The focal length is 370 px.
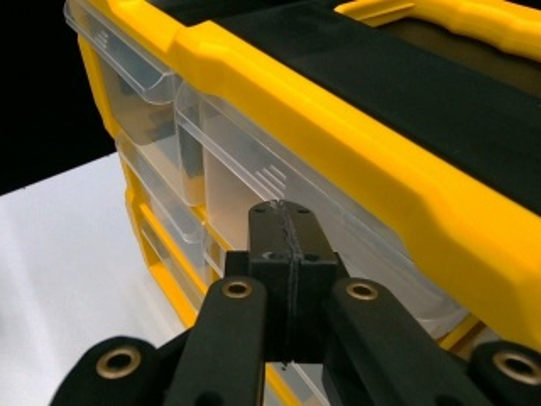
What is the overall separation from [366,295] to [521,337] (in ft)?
0.083

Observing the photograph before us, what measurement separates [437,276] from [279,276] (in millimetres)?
34

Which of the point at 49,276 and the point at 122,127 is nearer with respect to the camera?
the point at 122,127

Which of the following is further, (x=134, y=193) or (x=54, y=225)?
(x=54, y=225)

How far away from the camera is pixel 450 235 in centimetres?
7.6

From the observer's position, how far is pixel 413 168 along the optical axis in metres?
0.085

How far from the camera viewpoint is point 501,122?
0.099 m

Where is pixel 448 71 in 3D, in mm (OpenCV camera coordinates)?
(55, -41, 118)

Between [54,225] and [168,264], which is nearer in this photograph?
[168,264]

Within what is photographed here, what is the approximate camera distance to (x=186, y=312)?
362mm

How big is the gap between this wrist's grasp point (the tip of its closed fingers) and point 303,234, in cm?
2.5

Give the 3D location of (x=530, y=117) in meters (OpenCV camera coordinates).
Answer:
(0.068, -0.023, 0.102)

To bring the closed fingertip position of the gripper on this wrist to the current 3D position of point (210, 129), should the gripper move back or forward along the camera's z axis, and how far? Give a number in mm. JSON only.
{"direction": "forward", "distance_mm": 44}

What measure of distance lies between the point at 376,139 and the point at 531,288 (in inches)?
1.70

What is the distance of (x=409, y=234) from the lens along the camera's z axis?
86 mm

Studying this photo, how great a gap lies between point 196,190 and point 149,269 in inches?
9.23

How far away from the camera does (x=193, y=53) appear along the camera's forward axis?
0.402 ft

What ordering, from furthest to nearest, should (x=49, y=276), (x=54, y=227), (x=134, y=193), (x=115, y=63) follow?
(x=54, y=227) > (x=49, y=276) > (x=134, y=193) > (x=115, y=63)

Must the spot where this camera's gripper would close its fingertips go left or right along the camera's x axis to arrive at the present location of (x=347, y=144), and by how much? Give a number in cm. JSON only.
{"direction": "right", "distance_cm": 1.9}

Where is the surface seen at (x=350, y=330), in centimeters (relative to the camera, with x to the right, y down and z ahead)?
(1.3, 2.1, 6.3)

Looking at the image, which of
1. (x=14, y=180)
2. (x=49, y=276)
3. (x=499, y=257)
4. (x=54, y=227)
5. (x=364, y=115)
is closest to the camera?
(x=499, y=257)

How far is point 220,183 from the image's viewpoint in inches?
7.03

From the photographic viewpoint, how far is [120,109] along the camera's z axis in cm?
23.9

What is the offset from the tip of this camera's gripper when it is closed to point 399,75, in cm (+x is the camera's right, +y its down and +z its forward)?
(3.9, -4.5, 0.2)

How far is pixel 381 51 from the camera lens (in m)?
0.125

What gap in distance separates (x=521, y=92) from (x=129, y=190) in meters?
0.289

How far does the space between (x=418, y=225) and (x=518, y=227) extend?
0.058ft
